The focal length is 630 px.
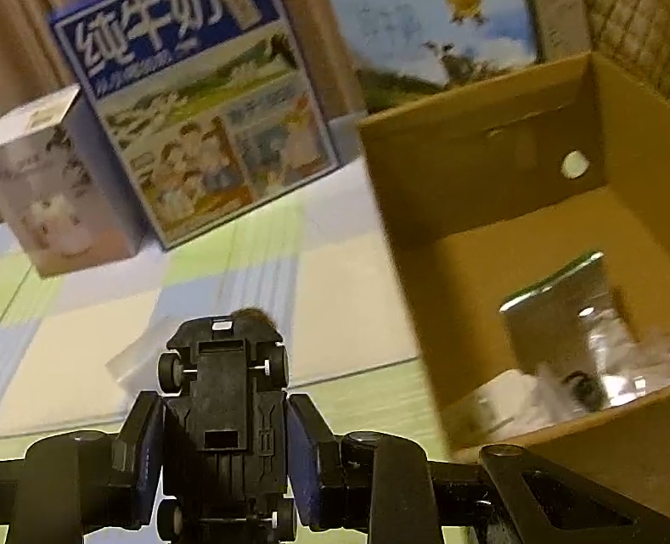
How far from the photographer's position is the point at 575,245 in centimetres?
49.9

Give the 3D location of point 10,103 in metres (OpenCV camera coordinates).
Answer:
(-0.901, -0.480, 1.587)

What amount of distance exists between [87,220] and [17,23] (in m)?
1.153

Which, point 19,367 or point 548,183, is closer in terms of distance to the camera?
point 548,183

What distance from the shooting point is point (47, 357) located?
581 millimetres

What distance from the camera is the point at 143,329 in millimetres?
577

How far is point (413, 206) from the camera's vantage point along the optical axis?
1.754 ft

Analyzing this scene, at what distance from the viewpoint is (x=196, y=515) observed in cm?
12.4

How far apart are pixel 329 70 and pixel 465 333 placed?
1.203 m

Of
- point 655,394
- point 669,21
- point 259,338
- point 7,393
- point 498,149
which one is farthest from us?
point 669,21

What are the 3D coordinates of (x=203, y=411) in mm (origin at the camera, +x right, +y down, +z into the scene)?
(-28, 30, 134)

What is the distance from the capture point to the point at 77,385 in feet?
1.750

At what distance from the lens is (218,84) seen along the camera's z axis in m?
0.613

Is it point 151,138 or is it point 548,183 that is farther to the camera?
point 151,138

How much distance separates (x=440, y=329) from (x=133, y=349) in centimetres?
25.3

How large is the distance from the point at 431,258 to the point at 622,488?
0.314 meters

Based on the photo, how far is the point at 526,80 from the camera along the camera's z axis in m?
0.477

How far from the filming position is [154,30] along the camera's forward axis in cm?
56.3

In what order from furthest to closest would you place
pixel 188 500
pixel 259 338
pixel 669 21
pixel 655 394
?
pixel 669 21
pixel 655 394
pixel 259 338
pixel 188 500

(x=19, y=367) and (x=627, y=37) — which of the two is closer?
(x=19, y=367)

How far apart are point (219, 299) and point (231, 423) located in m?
0.457

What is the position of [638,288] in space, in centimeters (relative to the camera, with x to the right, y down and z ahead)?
(22.9, 1.3, 44.0)
